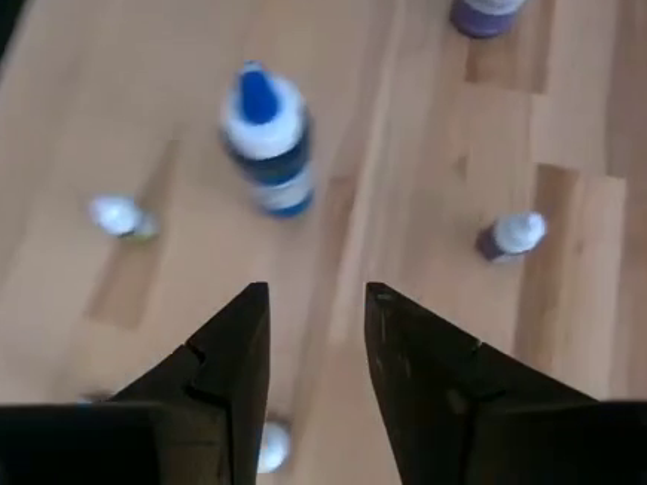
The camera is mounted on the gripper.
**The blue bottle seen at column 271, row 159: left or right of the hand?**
left

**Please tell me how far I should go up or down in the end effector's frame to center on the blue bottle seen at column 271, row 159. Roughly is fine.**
14 mm up

